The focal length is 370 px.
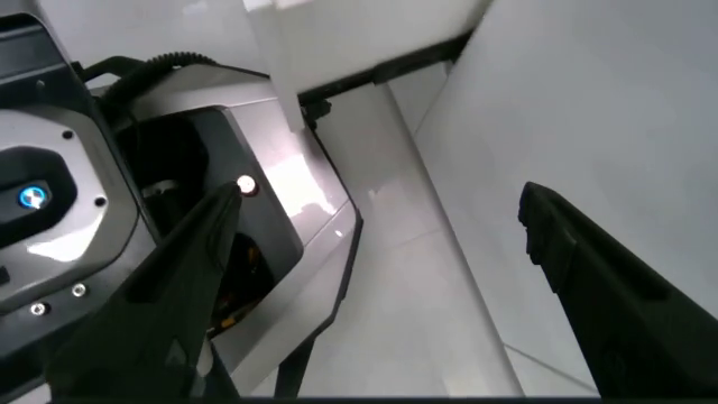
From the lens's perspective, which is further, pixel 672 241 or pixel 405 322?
pixel 405 322

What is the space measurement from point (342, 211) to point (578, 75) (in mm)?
326

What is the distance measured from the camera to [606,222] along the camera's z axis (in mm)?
284

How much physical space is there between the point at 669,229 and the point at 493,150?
189 mm

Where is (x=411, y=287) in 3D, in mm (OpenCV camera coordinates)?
(105, 170, 710)

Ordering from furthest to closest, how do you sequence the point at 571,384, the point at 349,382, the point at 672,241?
the point at 349,382 → the point at 571,384 → the point at 672,241

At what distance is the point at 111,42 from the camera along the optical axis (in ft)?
2.55

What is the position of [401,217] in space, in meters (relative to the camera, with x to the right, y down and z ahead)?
(0.087, 0.033, 0.727)

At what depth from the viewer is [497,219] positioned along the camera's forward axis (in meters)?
0.45

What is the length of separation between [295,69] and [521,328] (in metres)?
0.46

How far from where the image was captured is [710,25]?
6.85 inches

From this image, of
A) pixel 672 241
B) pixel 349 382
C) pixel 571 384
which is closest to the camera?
pixel 672 241

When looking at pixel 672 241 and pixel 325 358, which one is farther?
pixel 325 358

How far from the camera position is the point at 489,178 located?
17.03 inches

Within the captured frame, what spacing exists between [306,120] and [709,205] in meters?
0.42

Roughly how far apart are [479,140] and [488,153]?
0.061 ft

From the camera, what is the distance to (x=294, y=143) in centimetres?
51.7

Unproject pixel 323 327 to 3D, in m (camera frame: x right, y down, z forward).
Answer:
(-0.046, 0.171, 0.493)

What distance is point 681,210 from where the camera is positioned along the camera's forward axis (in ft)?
0.73

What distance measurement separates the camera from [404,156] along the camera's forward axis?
2.436 ft

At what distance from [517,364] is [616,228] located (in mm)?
402

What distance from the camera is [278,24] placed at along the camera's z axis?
0.932 feet

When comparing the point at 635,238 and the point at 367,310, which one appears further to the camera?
the point at 367,310
